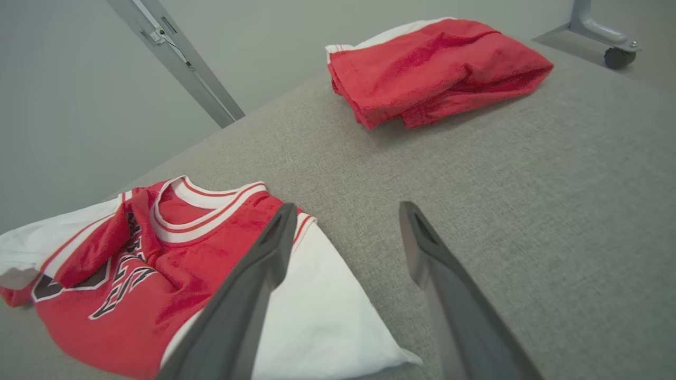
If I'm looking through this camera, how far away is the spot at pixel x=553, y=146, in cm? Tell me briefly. Looks like 17.6 cm.
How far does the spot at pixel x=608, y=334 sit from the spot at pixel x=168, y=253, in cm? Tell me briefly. Close to 29.6 cm.
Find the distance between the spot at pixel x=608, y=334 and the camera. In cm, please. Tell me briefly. Roughly 11.4 cm from the viewpoint.
